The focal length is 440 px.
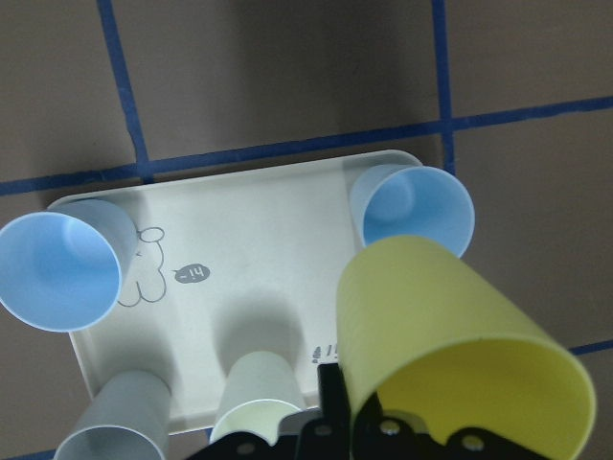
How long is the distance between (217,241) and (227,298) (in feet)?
0.17

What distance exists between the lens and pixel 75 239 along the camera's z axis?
13.08 inches

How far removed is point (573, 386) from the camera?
14.0 cm

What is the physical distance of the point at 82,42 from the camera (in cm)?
30.9

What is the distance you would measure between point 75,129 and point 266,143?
139 millimetres

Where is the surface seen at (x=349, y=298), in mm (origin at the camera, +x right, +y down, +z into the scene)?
(15, 25, 167)

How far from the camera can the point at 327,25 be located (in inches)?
12.84

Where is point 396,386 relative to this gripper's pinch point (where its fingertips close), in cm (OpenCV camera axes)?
(2.4, 0.8, 2.7)

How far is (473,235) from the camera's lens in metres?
0.39

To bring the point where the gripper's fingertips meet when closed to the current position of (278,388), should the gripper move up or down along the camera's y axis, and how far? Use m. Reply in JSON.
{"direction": "down", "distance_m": 0.058}

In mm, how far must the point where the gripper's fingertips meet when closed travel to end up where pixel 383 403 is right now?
35

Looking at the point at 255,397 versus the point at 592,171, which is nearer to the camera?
the point at 255,397

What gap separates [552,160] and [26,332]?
46.0 cm

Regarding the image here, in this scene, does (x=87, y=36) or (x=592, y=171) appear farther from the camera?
(x=592, y=171)

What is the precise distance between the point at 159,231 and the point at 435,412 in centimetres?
25.1

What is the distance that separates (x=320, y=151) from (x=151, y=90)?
132 millimetres

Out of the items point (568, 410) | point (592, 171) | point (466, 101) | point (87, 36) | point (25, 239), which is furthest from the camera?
point (592, 171)

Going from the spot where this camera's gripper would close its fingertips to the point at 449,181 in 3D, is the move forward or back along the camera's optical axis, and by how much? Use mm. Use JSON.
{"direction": "forward", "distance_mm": 124}

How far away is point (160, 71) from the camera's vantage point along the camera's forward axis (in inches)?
12.60

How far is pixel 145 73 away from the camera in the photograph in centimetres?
31.9

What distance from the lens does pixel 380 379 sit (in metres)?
0.12

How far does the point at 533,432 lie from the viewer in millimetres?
151

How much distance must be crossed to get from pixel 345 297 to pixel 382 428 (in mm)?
65

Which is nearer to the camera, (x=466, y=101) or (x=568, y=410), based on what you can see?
(x=568, y=410)

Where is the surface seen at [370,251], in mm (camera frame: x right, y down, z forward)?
(25, 8, 181)

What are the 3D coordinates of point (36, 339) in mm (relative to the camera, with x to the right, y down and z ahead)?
(-222, 88, 361)

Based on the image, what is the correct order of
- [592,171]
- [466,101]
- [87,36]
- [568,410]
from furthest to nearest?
[592,171]
[466,101]
[87,36]
[568,410]
